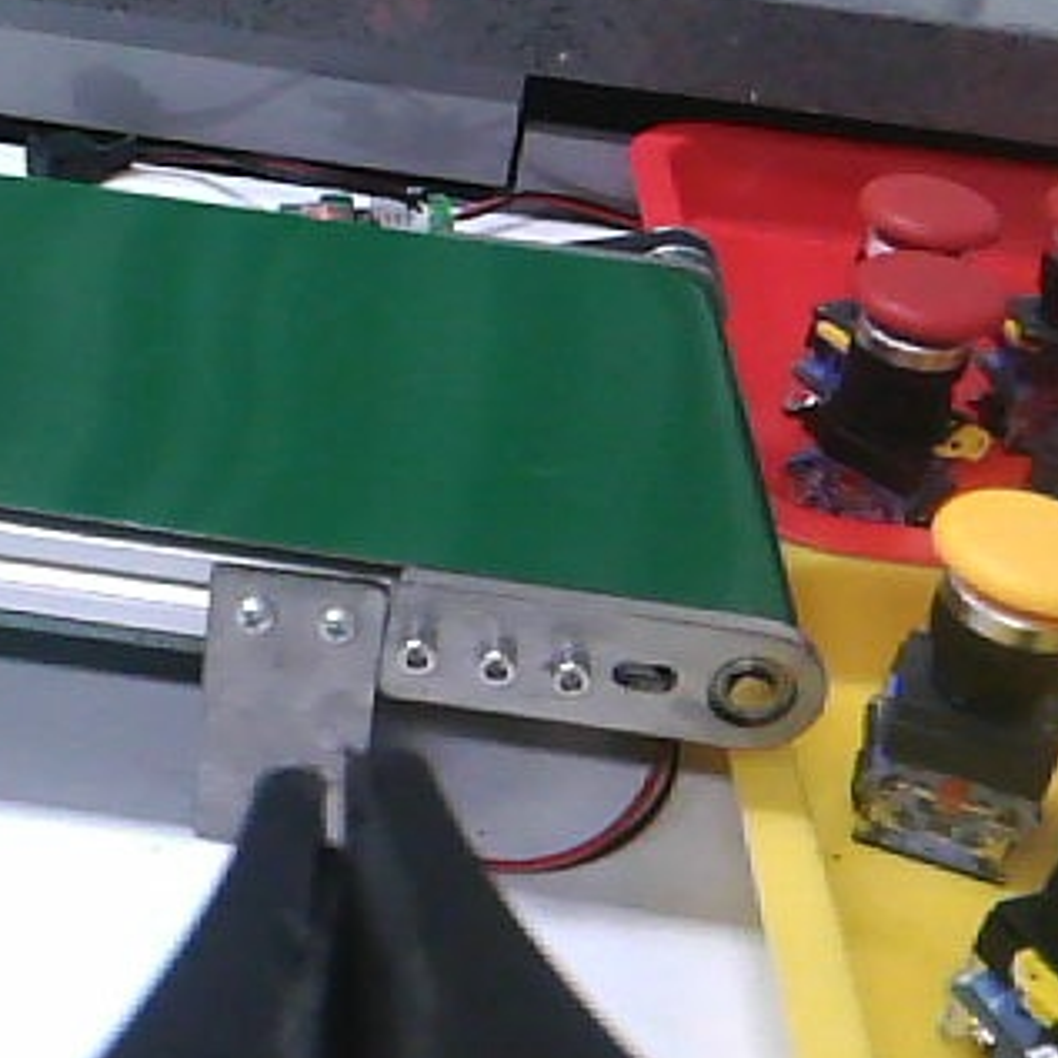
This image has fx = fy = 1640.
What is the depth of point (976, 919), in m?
0.338
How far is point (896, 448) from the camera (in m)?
0.419
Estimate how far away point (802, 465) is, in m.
0.441
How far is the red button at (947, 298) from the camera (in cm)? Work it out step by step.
Physical span ≈ 3.5 cm
Edges: (859, 298), (1002, 298)
Span in pixels = 1002 - 859 = 143 px
Distance = focal length · physical span / span in pixels = 1640 · 3.5 / 143 = 40.1 cm
